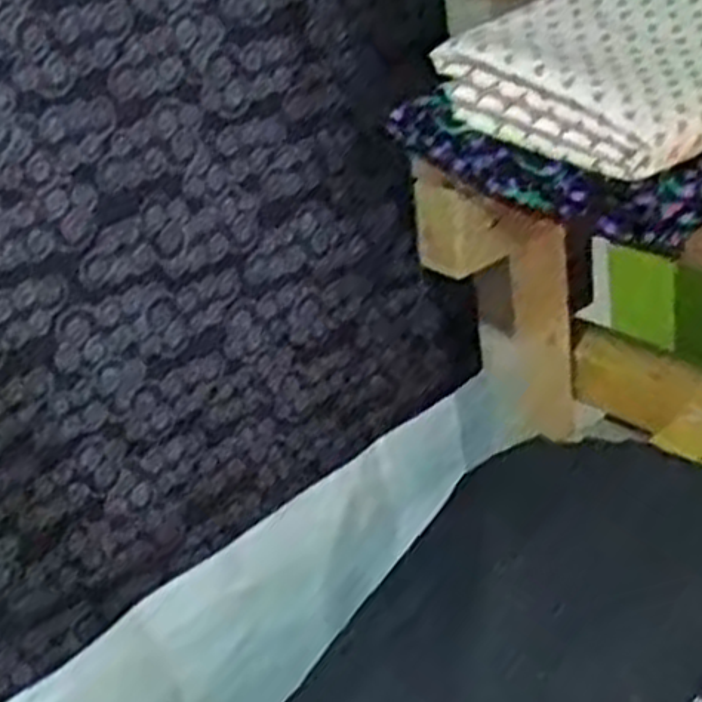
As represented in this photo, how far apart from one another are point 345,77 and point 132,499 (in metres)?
0.297

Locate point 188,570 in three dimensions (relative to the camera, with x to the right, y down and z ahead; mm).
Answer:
(-111, 151, 791)

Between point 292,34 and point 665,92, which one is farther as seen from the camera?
point 292,34

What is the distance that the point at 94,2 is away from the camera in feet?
2.006

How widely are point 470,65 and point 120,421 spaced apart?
0.955ft

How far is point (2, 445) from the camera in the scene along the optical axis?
2.109 feet

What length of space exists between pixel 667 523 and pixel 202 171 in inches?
14.21

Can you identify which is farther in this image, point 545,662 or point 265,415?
point 265,415

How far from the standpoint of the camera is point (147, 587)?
74.7cm

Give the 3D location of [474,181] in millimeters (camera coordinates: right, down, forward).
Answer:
(70, -95, 647)

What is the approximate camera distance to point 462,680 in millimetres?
643

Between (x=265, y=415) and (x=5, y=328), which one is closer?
(x=5, y=328)

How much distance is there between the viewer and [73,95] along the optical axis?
615mm

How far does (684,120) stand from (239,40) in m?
0.263

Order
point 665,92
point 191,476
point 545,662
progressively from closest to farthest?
point 665,92
point 545,662
point 191,476

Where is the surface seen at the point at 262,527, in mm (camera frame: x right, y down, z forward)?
(-64, 129, 835)

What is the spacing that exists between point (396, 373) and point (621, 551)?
0.230 m

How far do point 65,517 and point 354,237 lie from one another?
263 mm

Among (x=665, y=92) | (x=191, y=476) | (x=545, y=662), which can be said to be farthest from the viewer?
(x=191, y=476)

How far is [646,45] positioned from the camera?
62.1 cm

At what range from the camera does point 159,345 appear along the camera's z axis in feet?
2.284

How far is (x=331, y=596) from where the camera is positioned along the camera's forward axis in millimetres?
849

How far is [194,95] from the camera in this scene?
2.193 ft
